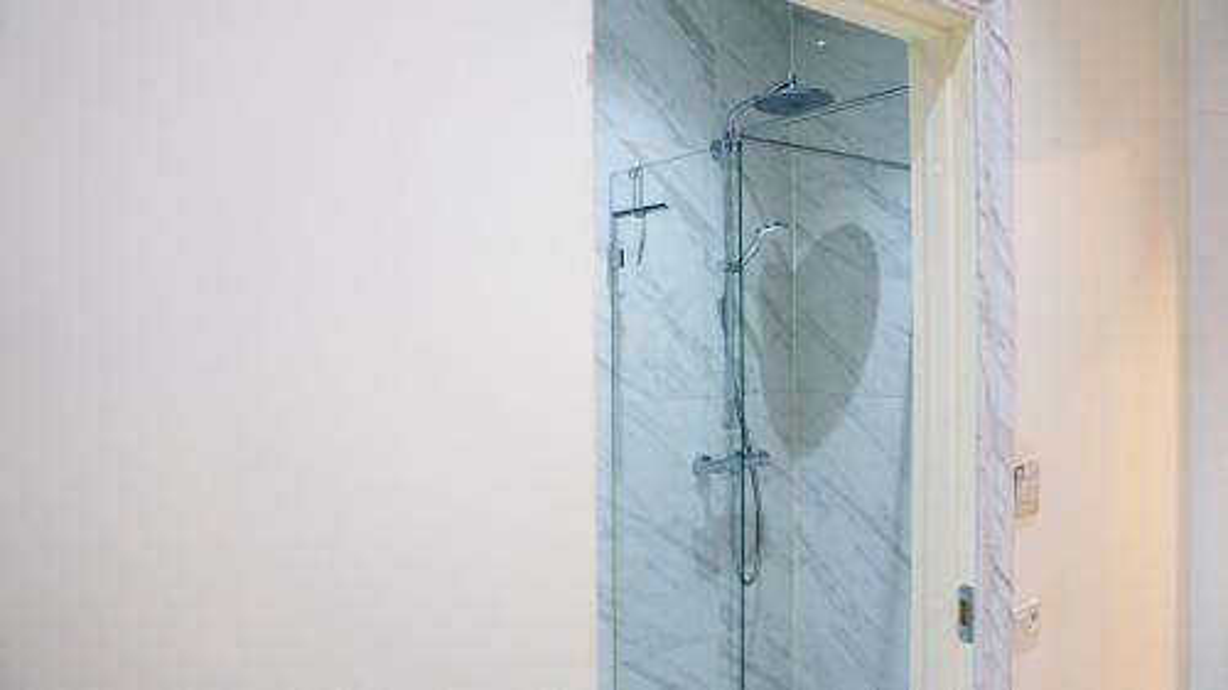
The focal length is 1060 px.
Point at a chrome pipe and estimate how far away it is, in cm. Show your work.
Location: (828, 153)
Opposite edges: (742, 136), (912, 168)
Apparent span = sqrt((912 - 742)**2 + (168 - 136)**2) = 173 px
Actual span ~ 54.1 cm
Distance = focal length * actual span / apparent span = 1060 * 54.1 / 173 = 331.5 cm
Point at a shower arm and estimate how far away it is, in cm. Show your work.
Location: (750, 104)
Opposite edges: (725, 128), (794, 74)
Apparent span = sqrt((794 - 725)**2 + (128 - 74)**2) = 88 px
Actual span ~ 27.7 cm
Distance = focal length * actual span / apparent span = 1060 * 27.7 / 88 = 333.7 cm
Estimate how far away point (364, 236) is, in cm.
157.1
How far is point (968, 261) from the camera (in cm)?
227.0
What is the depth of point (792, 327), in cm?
351.7
